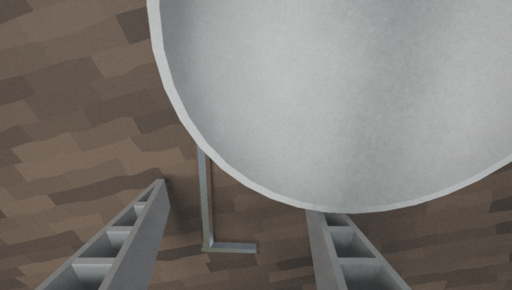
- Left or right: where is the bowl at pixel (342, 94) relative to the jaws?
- right
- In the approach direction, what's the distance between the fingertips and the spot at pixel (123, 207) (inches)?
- 0.2 inches
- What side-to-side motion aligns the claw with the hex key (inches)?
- 0.6 inches to the left
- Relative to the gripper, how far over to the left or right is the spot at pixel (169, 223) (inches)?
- 1.5 inches to the left
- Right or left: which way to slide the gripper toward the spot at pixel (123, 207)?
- left
